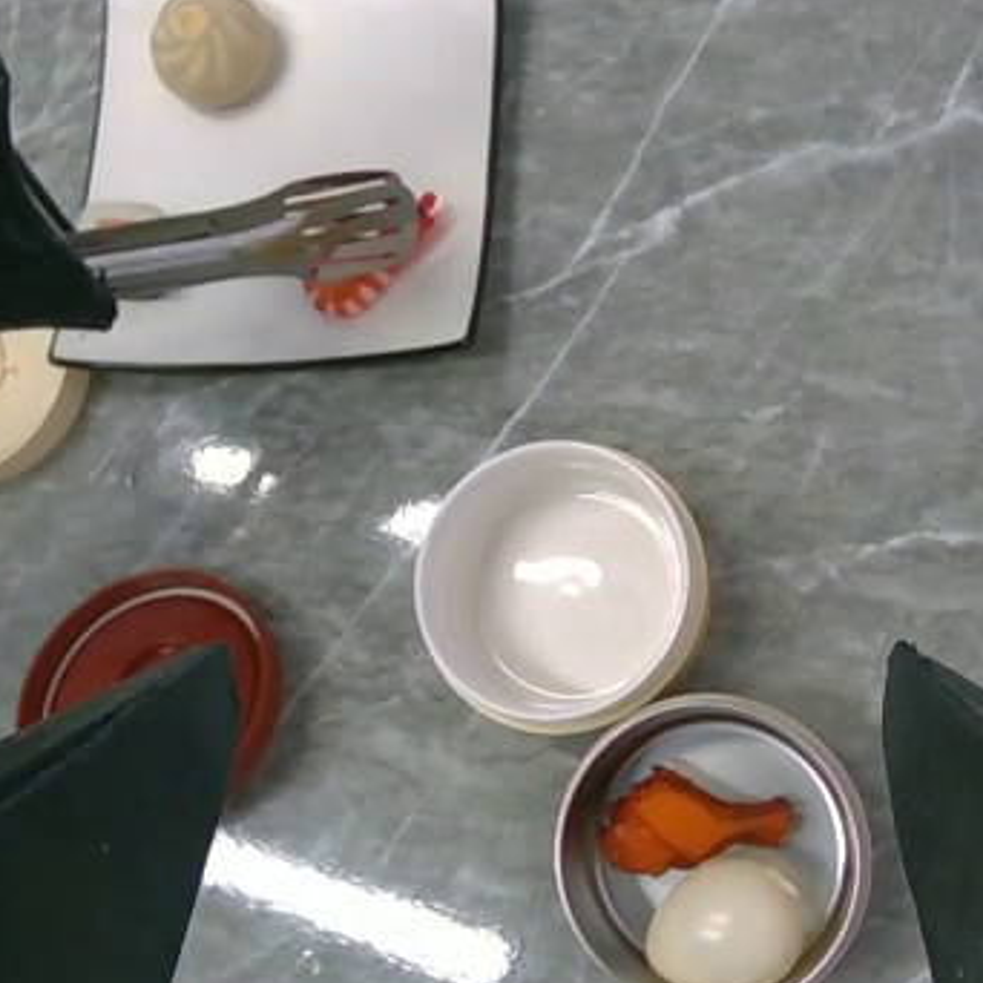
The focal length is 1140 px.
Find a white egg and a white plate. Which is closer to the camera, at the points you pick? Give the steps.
White egg: pixel (728, 929), depth ≈ 40.5 cm
White plate: pixel (389, 38), depth ≈ 55.3 cm
Compare the depths: 40.5 < 55.3
Closer: white egg
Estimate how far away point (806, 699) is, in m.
0.46
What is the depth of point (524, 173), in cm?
53.7
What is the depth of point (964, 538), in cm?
46.2
